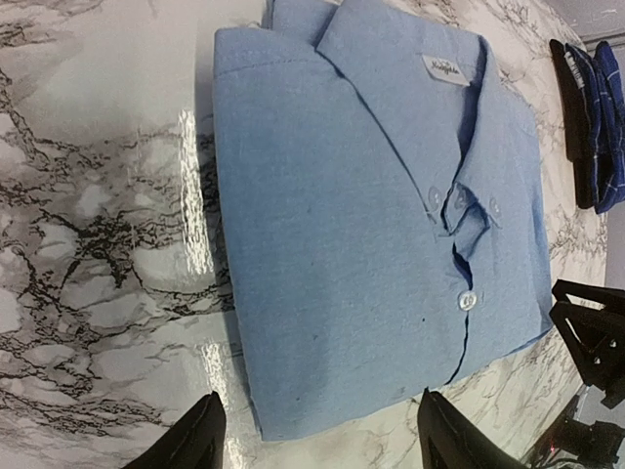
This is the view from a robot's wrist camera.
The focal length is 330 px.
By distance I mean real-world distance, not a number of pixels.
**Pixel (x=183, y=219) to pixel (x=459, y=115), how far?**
Approx. 156mm

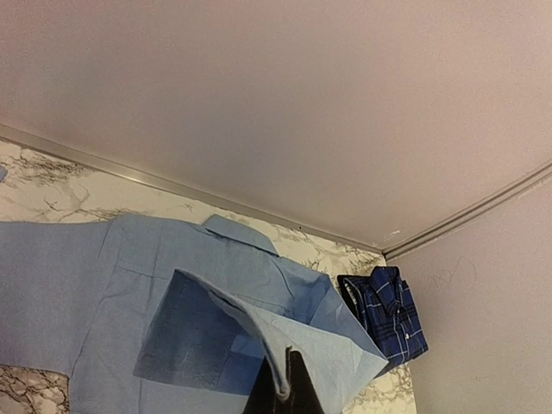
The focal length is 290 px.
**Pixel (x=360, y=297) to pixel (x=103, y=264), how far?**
Approx. 486mm

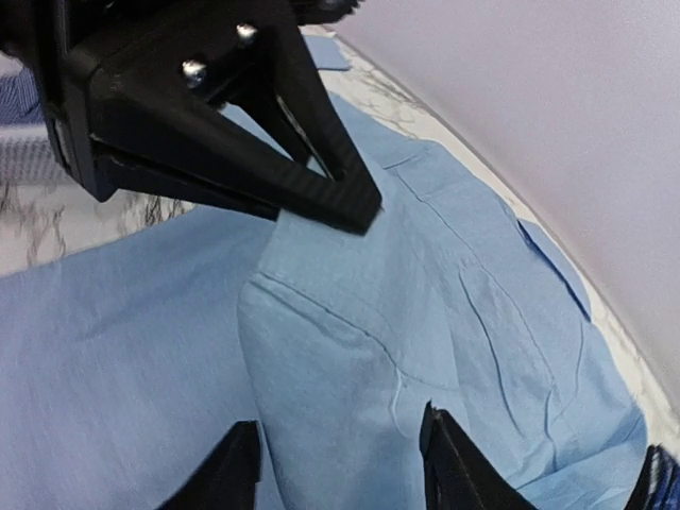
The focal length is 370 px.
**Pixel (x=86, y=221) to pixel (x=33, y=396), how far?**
Approx. 167mm

